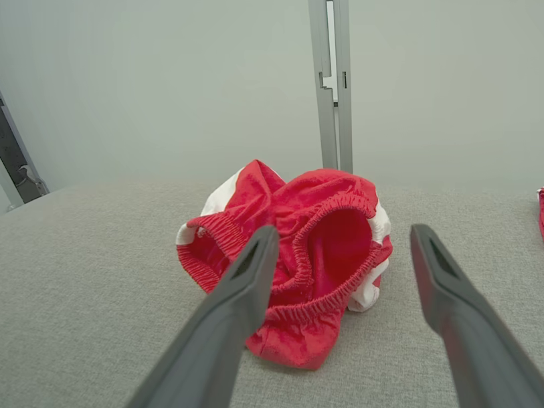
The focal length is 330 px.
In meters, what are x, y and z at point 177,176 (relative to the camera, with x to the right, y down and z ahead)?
(-0.270, -0.081, 1.027)

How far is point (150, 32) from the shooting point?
860mm

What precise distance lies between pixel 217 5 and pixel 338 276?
2.467 ft

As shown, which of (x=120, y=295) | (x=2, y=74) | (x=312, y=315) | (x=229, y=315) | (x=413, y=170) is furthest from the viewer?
(x=2, y=74)

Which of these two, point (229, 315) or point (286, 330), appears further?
point (286, 330)

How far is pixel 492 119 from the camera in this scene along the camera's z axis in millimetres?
644

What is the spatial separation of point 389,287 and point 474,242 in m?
0.12

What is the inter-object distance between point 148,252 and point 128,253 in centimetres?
2.4

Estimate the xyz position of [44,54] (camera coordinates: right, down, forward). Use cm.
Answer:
(-62.2, -41.3, 100.9)

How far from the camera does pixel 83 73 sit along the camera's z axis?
992mm

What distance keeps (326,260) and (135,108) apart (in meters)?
0.90

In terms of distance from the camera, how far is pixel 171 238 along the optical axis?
1.365 ft

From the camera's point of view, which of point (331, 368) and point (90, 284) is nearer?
point (331, 368)

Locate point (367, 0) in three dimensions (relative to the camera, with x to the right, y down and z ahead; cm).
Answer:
(19.1, -41.4, 64.6)

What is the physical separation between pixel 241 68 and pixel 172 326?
0.68 metres

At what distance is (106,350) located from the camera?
0.28 meters

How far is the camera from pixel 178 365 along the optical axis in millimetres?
66

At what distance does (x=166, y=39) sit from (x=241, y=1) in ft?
0.72

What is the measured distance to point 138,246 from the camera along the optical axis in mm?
413

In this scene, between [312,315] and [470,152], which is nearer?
[312,315]

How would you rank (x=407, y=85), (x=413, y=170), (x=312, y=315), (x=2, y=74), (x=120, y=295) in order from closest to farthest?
1. (x=312, y=315)
2. (x=120, y=295)
3. (x=407, y=85)
4. (x=413, y=170)
5. (x=2, y=74)

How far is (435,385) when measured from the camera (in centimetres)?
19.9

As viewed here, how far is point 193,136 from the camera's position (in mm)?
955
